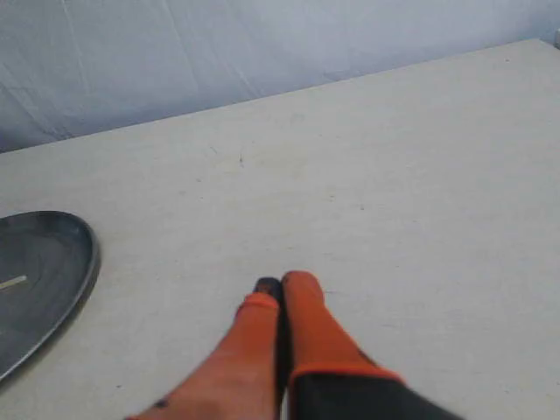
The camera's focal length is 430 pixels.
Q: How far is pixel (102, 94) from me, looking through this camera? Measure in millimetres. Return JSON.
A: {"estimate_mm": 696}
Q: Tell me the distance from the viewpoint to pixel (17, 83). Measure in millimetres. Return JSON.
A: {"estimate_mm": 682}
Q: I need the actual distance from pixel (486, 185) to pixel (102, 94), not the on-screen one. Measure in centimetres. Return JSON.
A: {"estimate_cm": 57.8}
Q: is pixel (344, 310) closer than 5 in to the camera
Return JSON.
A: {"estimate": false}
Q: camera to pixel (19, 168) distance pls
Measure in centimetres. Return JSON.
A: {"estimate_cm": 65.6}
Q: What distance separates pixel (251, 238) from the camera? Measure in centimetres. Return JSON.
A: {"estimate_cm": 41.1}
